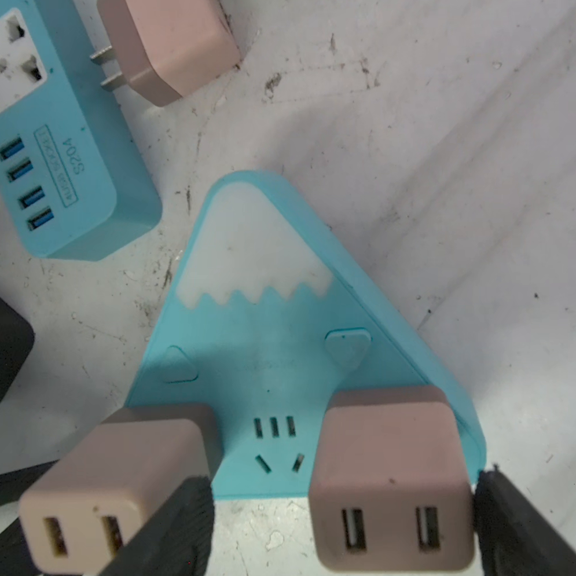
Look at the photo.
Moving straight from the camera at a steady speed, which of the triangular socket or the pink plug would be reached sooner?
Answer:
the pink plug
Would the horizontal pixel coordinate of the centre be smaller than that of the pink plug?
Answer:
yes
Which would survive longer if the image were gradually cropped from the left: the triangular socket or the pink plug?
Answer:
the pink plug
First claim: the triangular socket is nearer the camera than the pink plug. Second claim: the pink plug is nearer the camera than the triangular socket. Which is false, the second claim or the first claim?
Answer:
the first claim
